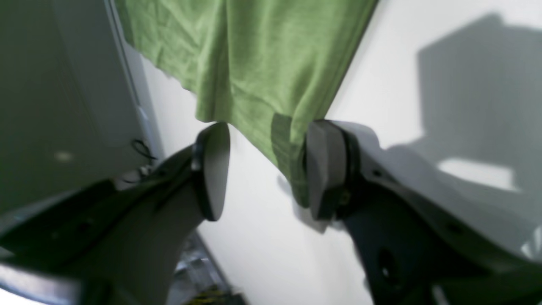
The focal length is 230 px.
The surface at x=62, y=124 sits 542mm from the camera.
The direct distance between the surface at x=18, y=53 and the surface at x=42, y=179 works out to 310mm.
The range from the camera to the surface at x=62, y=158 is 580mm.
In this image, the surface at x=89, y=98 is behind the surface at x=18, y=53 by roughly 122mm.
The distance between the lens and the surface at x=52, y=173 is 584mm.
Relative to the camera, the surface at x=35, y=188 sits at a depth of 571mm.
